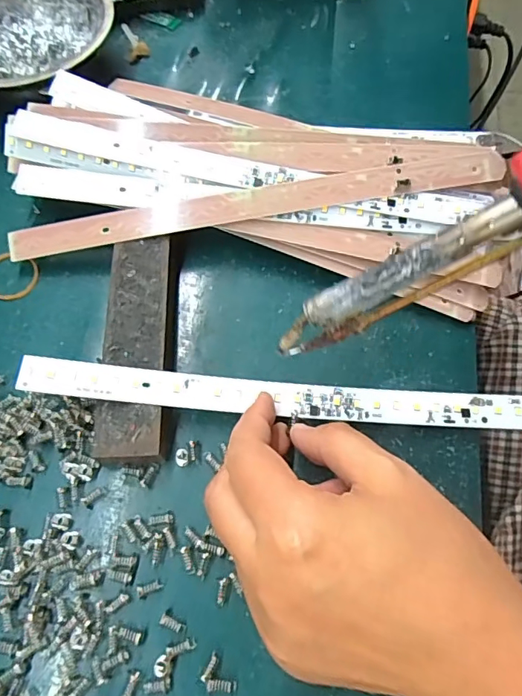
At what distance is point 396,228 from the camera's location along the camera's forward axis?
27.9cm

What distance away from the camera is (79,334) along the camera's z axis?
280mm

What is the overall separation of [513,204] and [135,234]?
7.69 inches

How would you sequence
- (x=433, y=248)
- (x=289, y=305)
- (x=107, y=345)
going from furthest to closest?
(x=289, y=305)
(x=107, y=345)
(x=433, y=248)

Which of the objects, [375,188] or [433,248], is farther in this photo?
[375,188]

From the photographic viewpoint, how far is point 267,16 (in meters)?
0.385

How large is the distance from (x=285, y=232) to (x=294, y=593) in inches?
7.27

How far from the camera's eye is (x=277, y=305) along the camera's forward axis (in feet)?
0.940

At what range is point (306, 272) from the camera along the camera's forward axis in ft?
0.963

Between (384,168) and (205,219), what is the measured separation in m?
0.105

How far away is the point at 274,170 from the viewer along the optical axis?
28.3 centimetres

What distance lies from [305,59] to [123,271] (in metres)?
0.228

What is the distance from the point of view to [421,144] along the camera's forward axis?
0.288 metres

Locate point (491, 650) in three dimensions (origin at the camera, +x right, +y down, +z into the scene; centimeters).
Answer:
(7.2, 9.4, 15.9)

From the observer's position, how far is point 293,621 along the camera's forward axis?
17.3 cm

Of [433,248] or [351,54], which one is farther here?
[351,54]

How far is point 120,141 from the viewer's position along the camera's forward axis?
0.286 meters

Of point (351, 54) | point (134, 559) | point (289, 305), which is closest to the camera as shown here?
point (134, 559)

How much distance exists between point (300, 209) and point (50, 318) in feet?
0.510

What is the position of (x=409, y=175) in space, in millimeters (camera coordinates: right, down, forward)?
(84, -98, 278)

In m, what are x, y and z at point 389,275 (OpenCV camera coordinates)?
(0.048, -0.028, 0.185)

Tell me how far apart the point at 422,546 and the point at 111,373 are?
0.158 metres

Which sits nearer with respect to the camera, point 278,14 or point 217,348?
point 217,348
